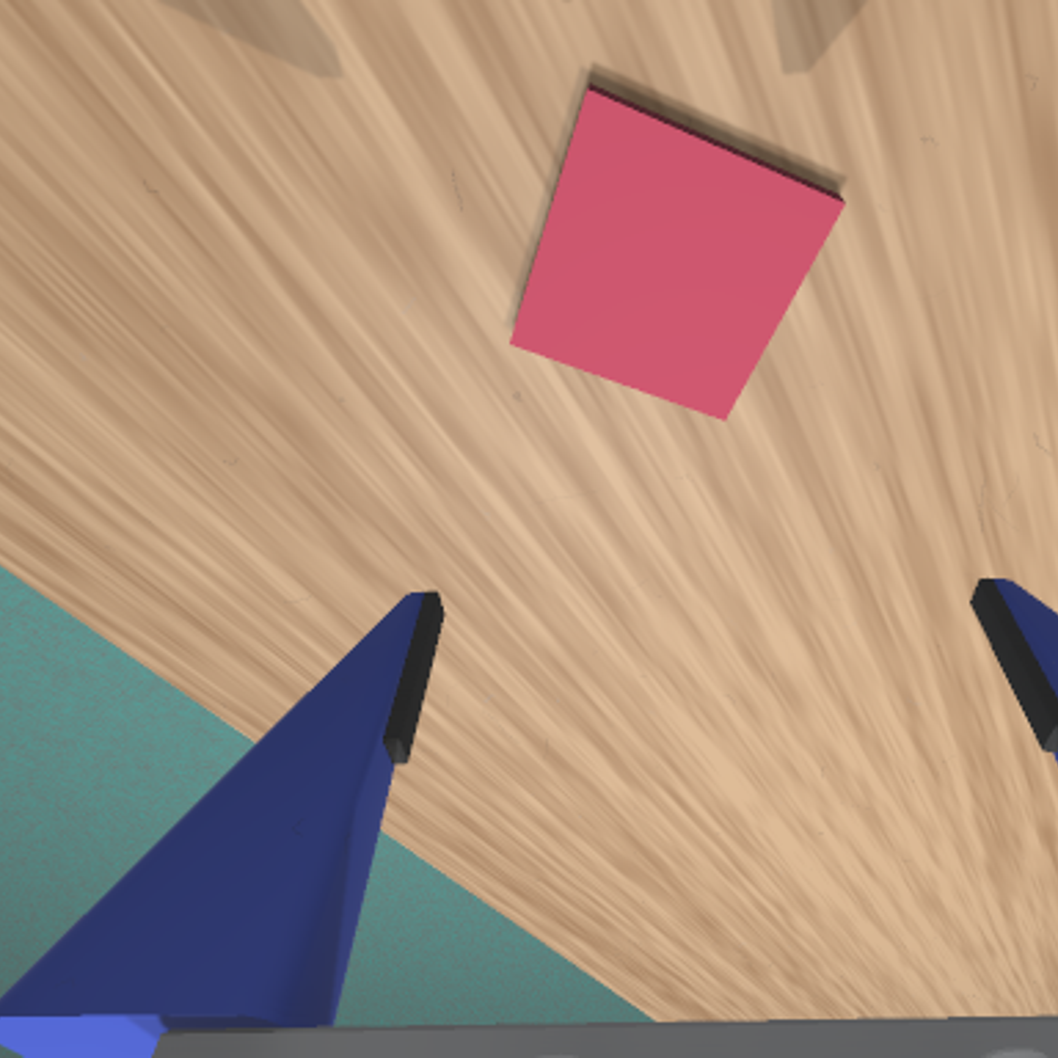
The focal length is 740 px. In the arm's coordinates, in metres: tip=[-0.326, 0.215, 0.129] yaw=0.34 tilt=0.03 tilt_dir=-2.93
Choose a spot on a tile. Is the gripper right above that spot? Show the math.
Tile: pixel (668, 257)
Spot straight below the gripper: (683, 301)
Error right in the picture ≈ -0.005 m
Error up in the picture ≈ 0.011 m
Picture right, in the arm's axes = (cos(yaw), sin(yaw)) = (cos(0.34), sin(0.34)) = (0.943, 0.333)
Picture up, in the arm's axes = (-sin(yaw), cos(yaw)) = (-0.333, 0.943)
Move = error right × picture right + error up × picture up = -0.005 × (0.943, 0.333) + 0.011 × (-0.333, 0.943) = (-0.008, 0.009) m
Target = tip + move = (-0.326, 0.215) + (-0.008, 0.009) = (-0.334, 0.224) m
Distance to move = √((-0.008)² + 0.009²) = 0.012 m
Lined up (within 0.02 m)? 0.012 < 0.02, so yes
